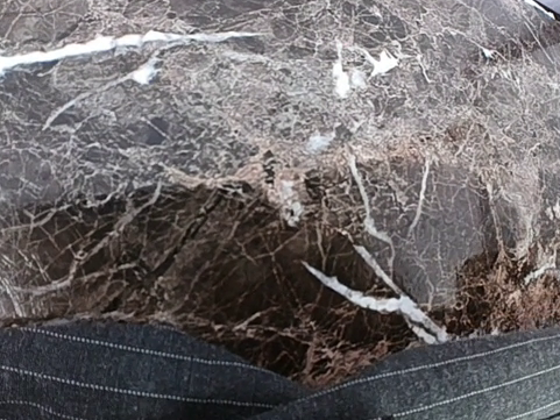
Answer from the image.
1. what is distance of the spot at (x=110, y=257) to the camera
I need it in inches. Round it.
4
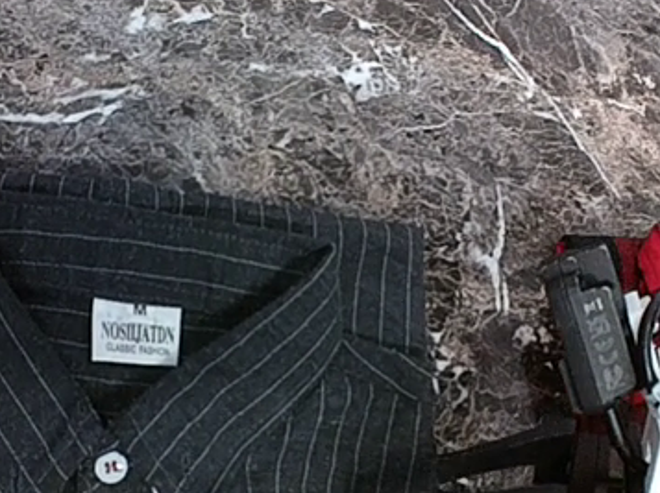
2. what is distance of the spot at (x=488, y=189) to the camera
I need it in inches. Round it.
13
